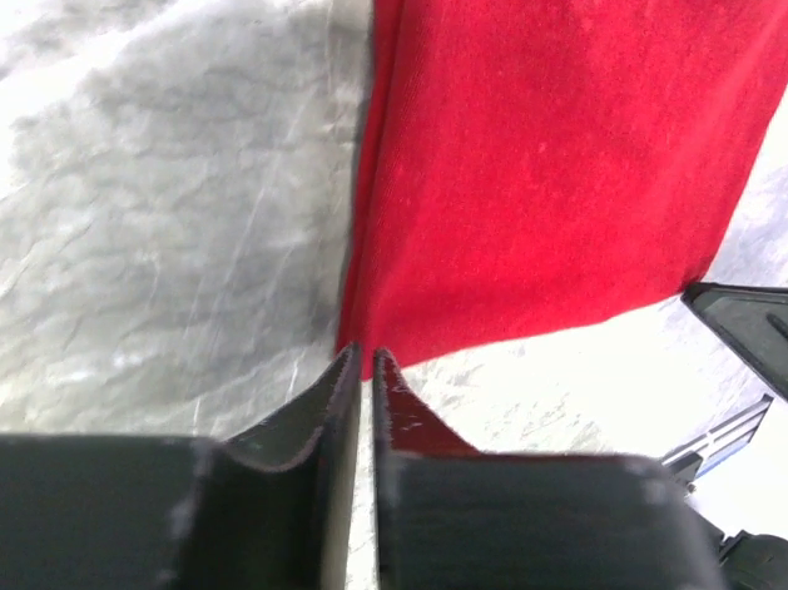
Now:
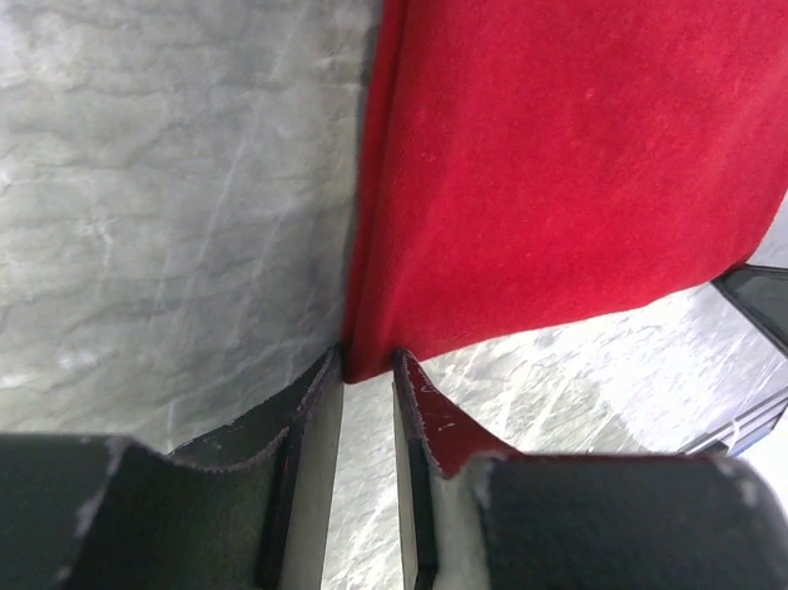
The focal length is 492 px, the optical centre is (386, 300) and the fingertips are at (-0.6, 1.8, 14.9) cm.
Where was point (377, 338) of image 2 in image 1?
[364, 346]
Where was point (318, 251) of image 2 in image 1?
[320, 275]
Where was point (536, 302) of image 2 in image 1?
[503, 318]
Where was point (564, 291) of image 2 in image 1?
[528, 308]
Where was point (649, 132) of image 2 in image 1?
[595, 176]
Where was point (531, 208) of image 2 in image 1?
[497, 240]
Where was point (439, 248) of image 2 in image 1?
[416, 273]
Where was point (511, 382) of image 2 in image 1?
[489, 389]
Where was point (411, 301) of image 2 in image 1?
[392, 316]
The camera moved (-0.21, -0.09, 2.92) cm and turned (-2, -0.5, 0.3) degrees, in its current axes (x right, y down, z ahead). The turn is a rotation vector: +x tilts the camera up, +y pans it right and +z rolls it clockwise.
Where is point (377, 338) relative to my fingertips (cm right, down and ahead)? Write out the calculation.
In image 1: (364, 346)
Lens distortion: small
Corrected for the turn = (364, 346) rotated by (2, 0.5, -0.3) degrees = (369, 329)
Parallax in y = 329 - 338 = -9 px, too small to triangulate
Estimated depth ≈ 15.0 cm
Right of the camera = (x - centre x) × depth / focal length = (377 - 386) × 15.0 / 492 = -0.3 cm
Down from the camera = (y - centre y) × depth / focal length = (338 - 300) × 15.0 / 492 = 1.2 cm
From the fingertips = (right, down, depth) - fingertips = (-0.3, 1.2, 15.0) - (-0.6, 1.8, 14.9) = (0.3, -0.6, 0.1) cm
Between the fingers? maybe
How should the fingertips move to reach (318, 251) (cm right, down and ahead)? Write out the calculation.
In image 1: (320, 275)
Lens distortion: small
Corrected for the turn = (320, 275) rotated by (2, 0.5, -0.3) degrees = (324, 258)
Parallax in y = 258 - 251 = 7 px, too small to triangulate
Estimated depth ≈ 13.2 cm
Right of the camera = (x - centre x) × depth / focal length = (318 - 386) × 13.2 / 492 = -1.8 cm
Down from the camera = (y - centre y) × depth / focal length = (251 - 300) × 13.2 / 492 = -1.3 cm
From the fingertips = (right, down, depth) - fingertips = (-1.8, -1.3, 13.2) - (-0.6, 1.8, 14.9) = (-1.2, -3.1, -1.7) cm
Between the fingers? no
